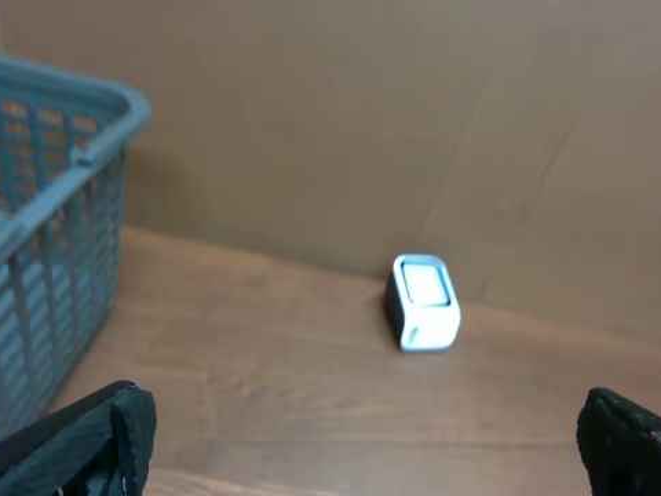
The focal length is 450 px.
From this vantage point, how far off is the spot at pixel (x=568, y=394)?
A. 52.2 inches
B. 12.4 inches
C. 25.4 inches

C

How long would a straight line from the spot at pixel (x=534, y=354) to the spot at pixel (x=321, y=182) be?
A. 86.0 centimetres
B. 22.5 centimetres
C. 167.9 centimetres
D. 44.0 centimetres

D

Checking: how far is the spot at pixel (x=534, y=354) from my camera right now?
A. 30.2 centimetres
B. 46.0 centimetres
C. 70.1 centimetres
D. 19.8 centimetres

C

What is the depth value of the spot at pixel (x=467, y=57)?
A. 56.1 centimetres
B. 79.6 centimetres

A

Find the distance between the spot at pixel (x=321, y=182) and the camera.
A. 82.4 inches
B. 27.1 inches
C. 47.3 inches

B

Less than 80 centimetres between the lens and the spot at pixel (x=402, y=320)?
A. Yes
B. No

A

